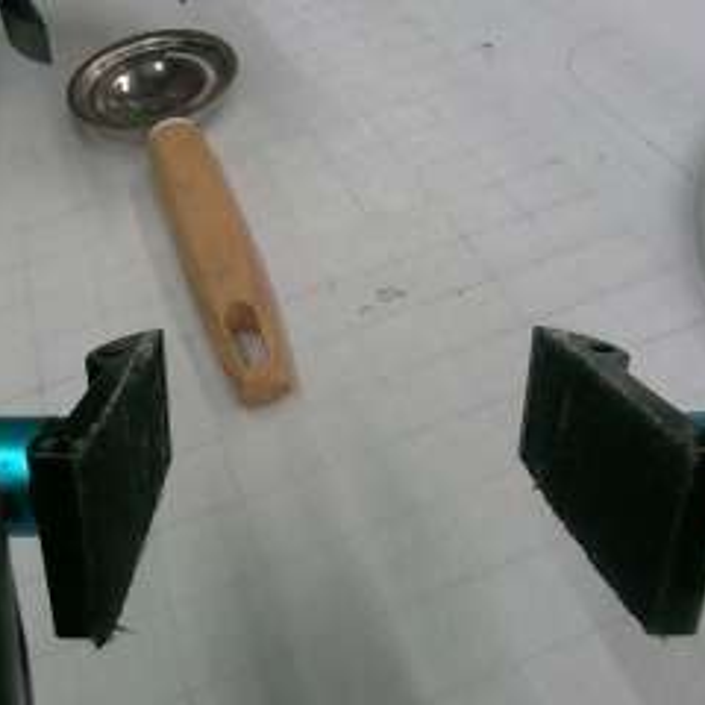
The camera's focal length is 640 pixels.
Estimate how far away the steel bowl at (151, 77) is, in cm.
27.3
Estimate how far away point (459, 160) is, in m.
0.233
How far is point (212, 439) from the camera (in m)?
0.178
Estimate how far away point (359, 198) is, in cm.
22.8
